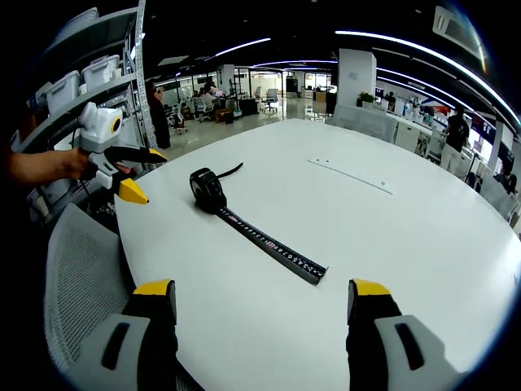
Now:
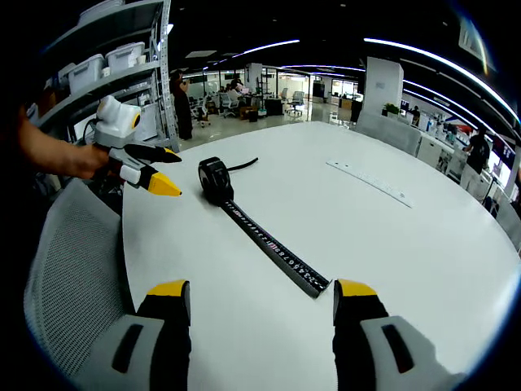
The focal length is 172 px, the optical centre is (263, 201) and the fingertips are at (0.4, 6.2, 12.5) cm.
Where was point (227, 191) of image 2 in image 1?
[220, 199]
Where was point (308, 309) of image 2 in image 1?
[311, 295]
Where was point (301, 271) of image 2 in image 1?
[300, 263]
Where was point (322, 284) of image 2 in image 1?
[320, 271]
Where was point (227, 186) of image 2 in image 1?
[220, 195]
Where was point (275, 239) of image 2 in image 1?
[272, 238]
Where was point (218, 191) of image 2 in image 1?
[212, 199]
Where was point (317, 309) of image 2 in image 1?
[319, 294]
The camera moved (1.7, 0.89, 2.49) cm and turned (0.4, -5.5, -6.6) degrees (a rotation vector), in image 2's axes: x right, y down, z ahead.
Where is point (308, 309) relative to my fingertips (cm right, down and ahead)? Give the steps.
In image 1: (311, 295)
Lens distortion: too large to triangulate
Depth ≈ 18.0 cm
Right of the camera ≈ 5.7 cm
Down from the camera ≈ 13.5 cm
From the fingertips = (right, down, depth) - fingertips = (5.7, 13.5, 18.0) - (0.4, 6.2, 12.5) = (5.3, 7.3, 5.5) cm
Between the fingers? no
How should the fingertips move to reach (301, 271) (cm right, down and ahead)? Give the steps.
In image 1: (300, 263)
Lens distortion: small
Corrected for the turn = (300, 263) rotated by (-0.4, 5.5, 6.6) degrees = (310, 271)
Disparity in x = 310 - 301 = 9 px, too small to triangulate
Depth ≈ 21.4 cm
Right of the camera ≈ 5.1 cm
Down from the camera ≈ 9.4 cm
From the fingertips = (right, down, depth) - fingertips = (5.1, 9.4, 21.4) - (0.4, 6.2, 12.5) = (4.7, 3.2, 8.9) cm
Between the fingers? no
